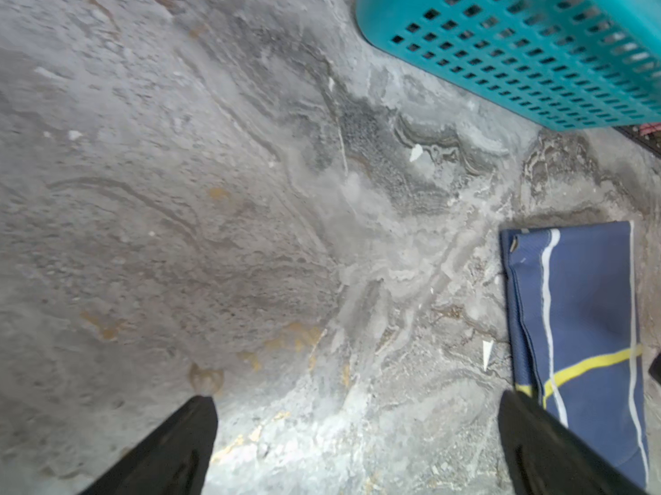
The basket near (562,39) lies to the gripper's right.
Projected onto the approach axis, the distance from the fingertips to the basket near (562,39) comes to 85mm.
In the gripper frame, the vertical correction needed to align with the basket near (562,39) is 99mm up.
